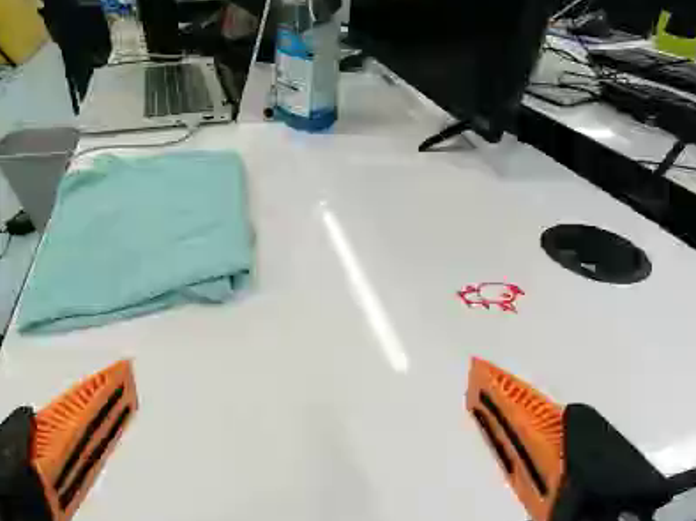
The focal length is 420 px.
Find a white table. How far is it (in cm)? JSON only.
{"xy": [295, 484], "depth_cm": 22.0}
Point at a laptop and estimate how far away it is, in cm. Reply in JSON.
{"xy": [159, 96], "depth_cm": 68.5}
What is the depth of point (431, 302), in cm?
33.1
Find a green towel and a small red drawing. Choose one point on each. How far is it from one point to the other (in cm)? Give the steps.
Green towel: pixel (145, 237), depth ≈ 38.6 cm
Small red drawing: pixel (491, 299), depth ≈ 33.5 cm
Difference in the image plane ≈ 29.8 cm
Depth difference = 38.6 - 33.5 = 5.1 cm
Straight-line distance = √(difference in the image plane² + depth difference²) = √(29.8² + 5.1²) = 30.2 cm
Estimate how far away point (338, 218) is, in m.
0.427
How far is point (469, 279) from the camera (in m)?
0.354
